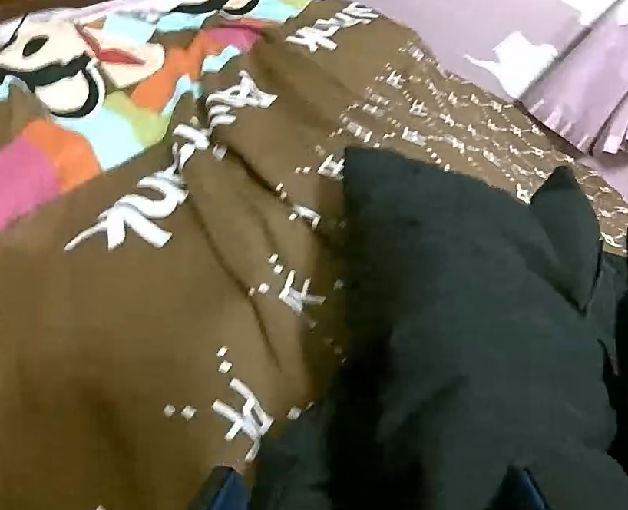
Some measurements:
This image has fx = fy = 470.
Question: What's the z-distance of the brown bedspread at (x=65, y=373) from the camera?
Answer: ~173 millimetres

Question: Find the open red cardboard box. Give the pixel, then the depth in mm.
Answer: I can't answer that: there isn't an open red cardboard box in the photo.

